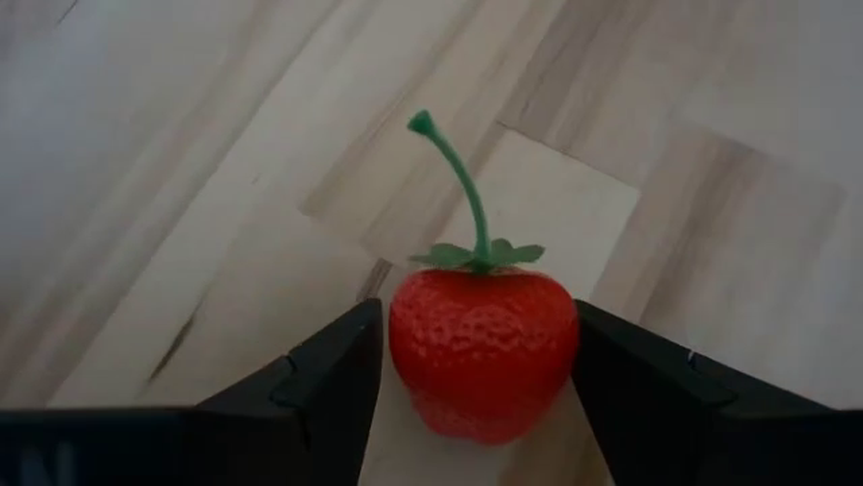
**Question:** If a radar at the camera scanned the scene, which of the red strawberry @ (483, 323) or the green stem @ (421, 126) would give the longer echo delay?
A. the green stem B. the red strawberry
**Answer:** A

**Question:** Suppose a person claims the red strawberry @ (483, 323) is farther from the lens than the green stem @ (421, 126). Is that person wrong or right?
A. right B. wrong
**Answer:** B

